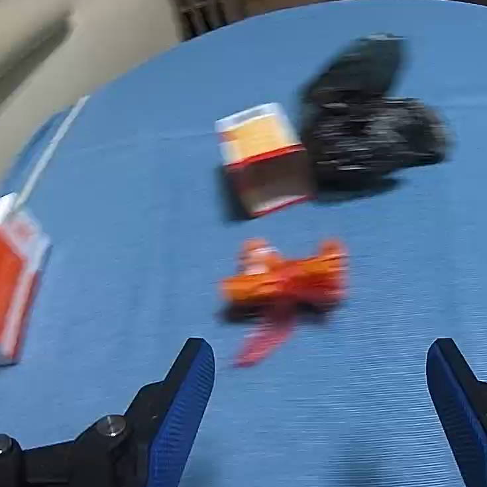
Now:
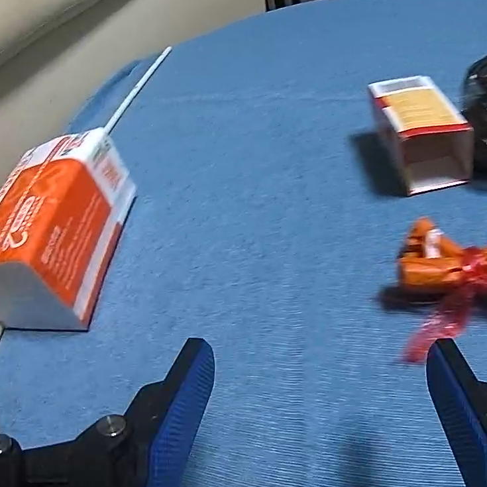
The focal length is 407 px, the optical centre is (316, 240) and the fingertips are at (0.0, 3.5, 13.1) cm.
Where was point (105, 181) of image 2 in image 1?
[17, 238]
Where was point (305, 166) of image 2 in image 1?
[178, 201]
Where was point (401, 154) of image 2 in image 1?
[240, 183]
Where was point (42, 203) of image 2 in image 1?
out of view
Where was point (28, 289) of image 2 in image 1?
out of view
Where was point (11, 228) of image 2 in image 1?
out of view
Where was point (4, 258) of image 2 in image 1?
out of view
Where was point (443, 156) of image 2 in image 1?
[284, 176]
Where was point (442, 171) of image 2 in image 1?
[285, 190]
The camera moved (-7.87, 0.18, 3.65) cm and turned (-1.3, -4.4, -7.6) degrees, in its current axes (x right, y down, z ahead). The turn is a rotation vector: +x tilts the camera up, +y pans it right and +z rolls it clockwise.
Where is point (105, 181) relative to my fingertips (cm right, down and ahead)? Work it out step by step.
In image 1: (17, 238)
Lens distortion: too large to triangulate
Depth by eye: about 26.1 cm
Right of the camera: about -15.0 cm
Down from the camera: about -4.2 cm
From the fingertips = (right, down, depth) - fingertips = (-15.0, -4.2, 26.1) - (0.0, 3.5, 13.1) = (-15.0, -7.7, 13.0) cm
Between the fingers? no
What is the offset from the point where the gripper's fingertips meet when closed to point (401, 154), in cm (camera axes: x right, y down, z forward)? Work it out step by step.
In image 1: (240, 183)
Lens distortion: small
Corrected for the turn = (240, 183) rotated by (1.3, 4.4, 7.6) degrees = (280, 167)
Disparity in x = 280 - 401 = -121 px
Pixels from centre = 280 - 316 = -36 px
Depth = (focal length * move right - pixels from centre * move ahead) / disparity = (407 * (-7.87) - (-36) * 3.65) / (-121) = (-3203.09 - (-131.4)) / (-121) = -3071.69 / (-121) = 25.4 cm
Right of the camera: about 5.5 cm
Down from the camera: about -5.5 cm
From the fingertips = (right, down, depth) - fingertips = (5.5, -5.5, 25.4) - (0.0, 3.5, 13.1) = (5.5, -9.0, 12.3) cm
Between the fingers? no
